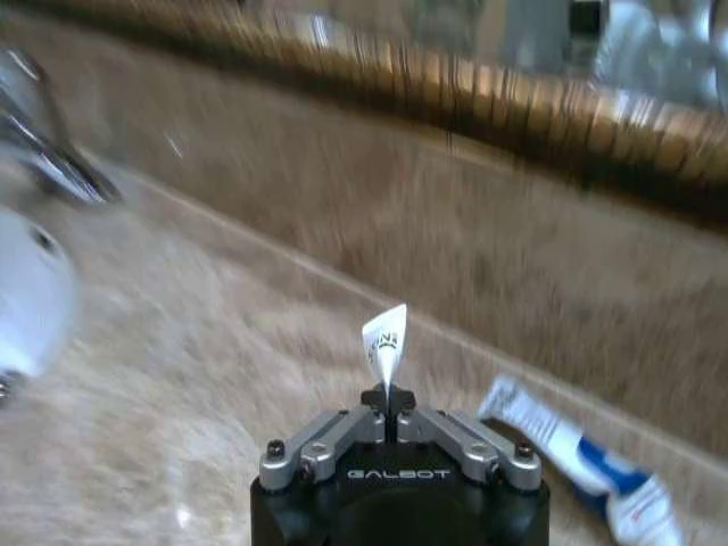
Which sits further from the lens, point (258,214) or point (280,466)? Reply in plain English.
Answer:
Looks like point (258,214).
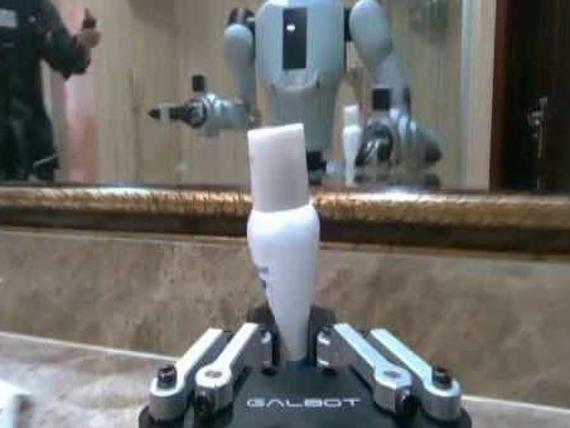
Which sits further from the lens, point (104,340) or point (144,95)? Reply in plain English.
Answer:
Looks like point (144,95).
